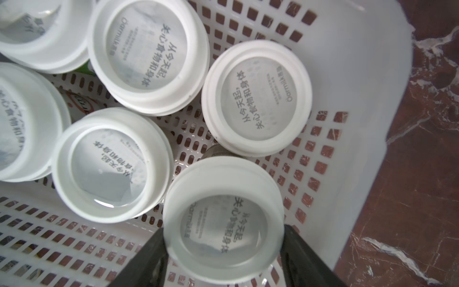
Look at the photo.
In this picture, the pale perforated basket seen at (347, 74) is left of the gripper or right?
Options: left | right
right
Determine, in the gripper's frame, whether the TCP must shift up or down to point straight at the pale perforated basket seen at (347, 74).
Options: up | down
up
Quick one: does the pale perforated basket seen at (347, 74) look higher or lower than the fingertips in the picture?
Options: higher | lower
higher
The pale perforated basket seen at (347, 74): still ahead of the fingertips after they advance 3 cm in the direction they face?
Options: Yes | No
Yes
